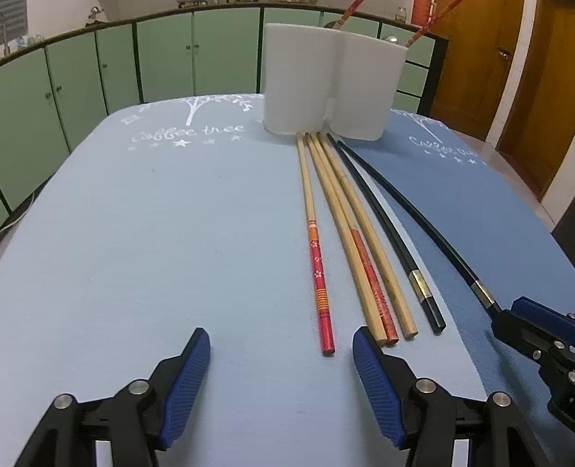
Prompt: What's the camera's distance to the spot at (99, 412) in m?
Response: 0.057 m

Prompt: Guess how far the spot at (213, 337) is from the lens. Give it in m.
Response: 0.123 m

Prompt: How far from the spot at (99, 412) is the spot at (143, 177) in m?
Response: 0.202 m

